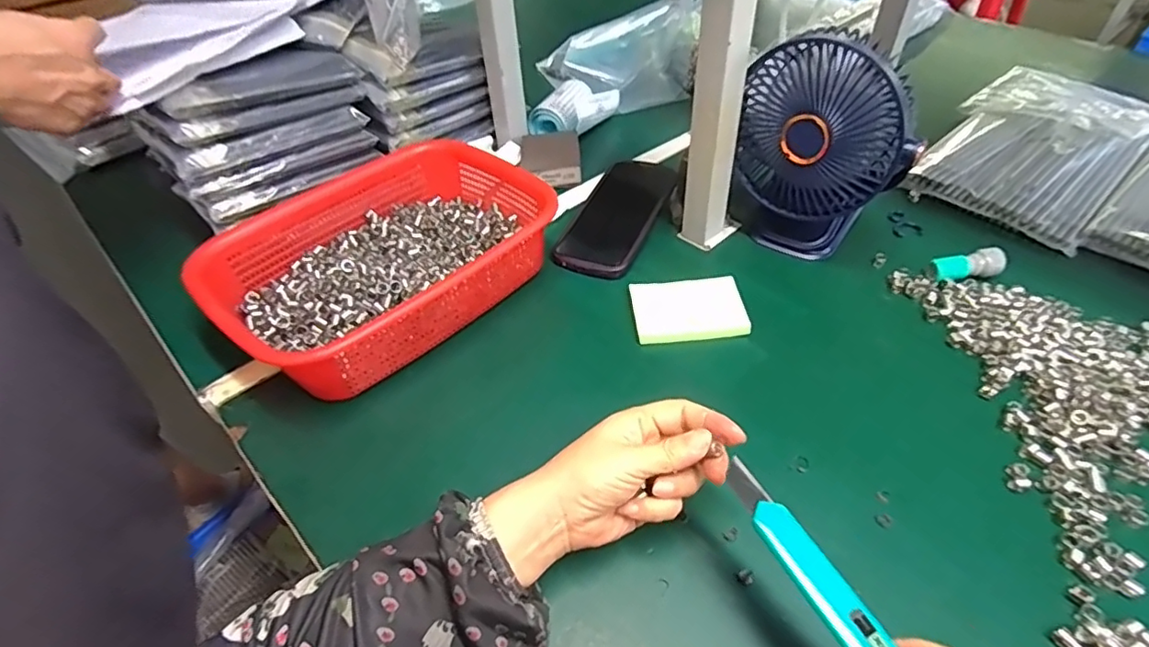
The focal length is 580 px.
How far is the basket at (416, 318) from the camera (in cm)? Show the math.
Edge pixels: (239, 347), (529, 172)
True size ≈ 30.3 cm
Size in pixels = √((529 - 239)² + (347 - 172)²) = 339 px
Depth = focal length × true size / size in pixels = 580 × 30.3 / 339 = 51.8 cm
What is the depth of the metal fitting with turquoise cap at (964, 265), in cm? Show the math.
Edge pixels: (933, 275), (1007, 258)
True size ≈ 6.8 cm
Size in pixels = √((1007 - 933)² + (275 - 258)²) = 76 px
Depth = focal length × true size / size in pixels = 580 × 6.8 / 76 = 51.9 cm
